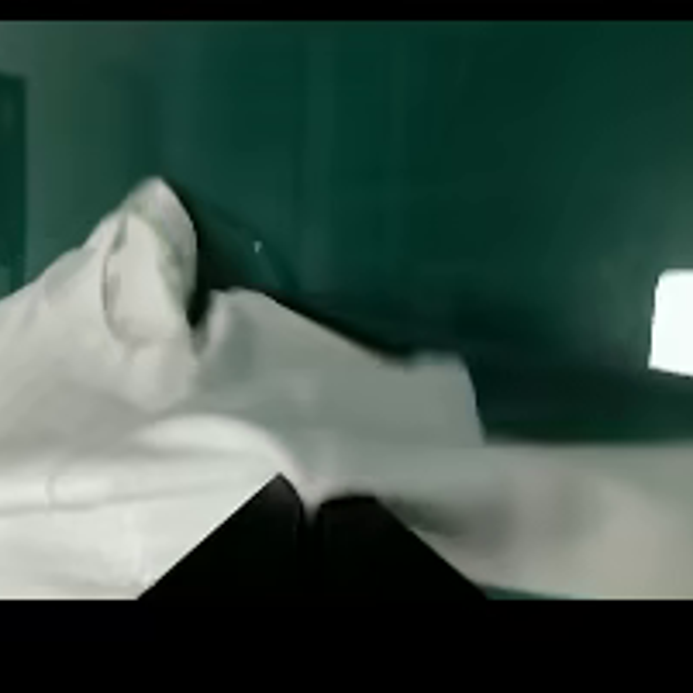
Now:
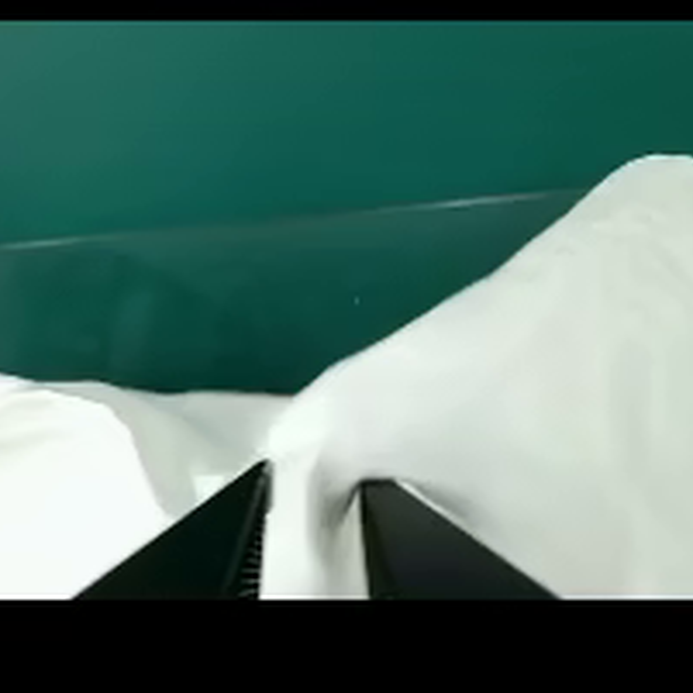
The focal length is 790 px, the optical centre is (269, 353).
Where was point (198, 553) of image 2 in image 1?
on the gripper
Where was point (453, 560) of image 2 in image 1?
on the gripper
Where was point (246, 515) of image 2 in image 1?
on the gripper
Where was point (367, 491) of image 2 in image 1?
on the gripper
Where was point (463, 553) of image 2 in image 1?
on the gripper
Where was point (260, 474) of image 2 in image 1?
on the gripper
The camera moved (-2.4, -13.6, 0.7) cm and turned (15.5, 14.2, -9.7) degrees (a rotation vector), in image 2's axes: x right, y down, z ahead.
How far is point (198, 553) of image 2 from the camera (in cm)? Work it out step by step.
Match in image 1: it moves with the camera, so can't triangulate
Depth ~ 12.1 cm
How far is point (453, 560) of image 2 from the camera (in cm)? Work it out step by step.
Match in image 1: it moves with the camera, so can't triangulate
Depth ~ 11.6 cm
